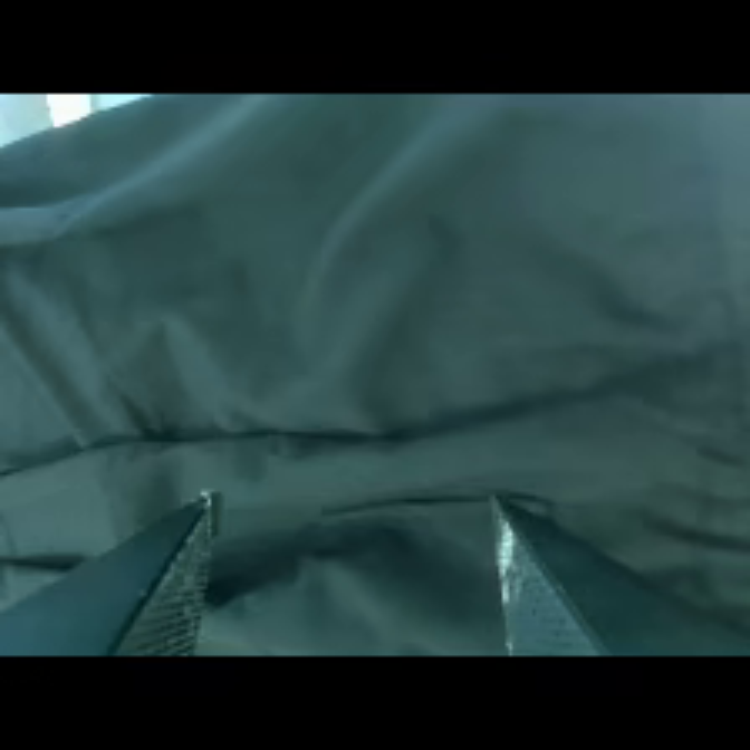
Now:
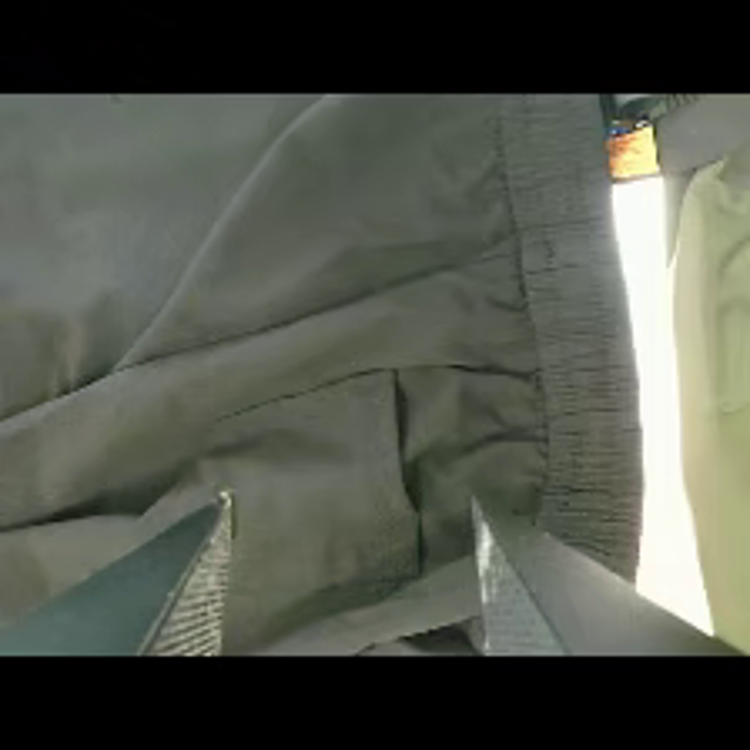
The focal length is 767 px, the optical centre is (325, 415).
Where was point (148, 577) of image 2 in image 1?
on the gripper
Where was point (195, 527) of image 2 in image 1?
on the gripper
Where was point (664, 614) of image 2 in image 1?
on the gripper
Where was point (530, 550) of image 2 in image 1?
on the gripper
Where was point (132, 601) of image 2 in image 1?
on the gripper
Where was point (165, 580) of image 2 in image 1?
on the gripper
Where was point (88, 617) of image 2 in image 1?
on the gripper
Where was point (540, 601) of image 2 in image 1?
on the gripper
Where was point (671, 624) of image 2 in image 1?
on the gripper
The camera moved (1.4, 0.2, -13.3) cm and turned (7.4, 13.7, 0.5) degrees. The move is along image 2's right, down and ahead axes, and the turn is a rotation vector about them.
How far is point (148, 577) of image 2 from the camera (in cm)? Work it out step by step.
Match in image 1: it moves with the camera, so can't triangulate
Estimated depth ≈ 12.3 cm
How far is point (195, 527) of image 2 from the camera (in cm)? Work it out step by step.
Match in image 1: it moves with the camera, so can't triangulate
Estimated depth ≈ 14.6 cm
